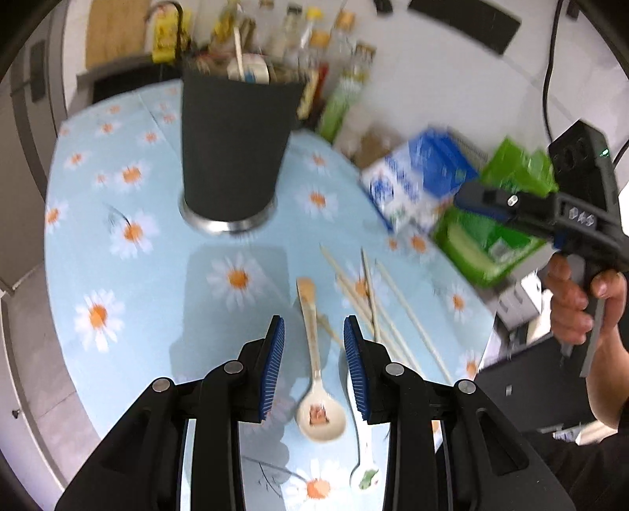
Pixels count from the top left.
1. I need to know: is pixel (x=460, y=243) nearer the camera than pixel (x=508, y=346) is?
yes
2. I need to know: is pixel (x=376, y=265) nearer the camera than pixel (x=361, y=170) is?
yes
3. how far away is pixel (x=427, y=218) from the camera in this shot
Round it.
~14 inches
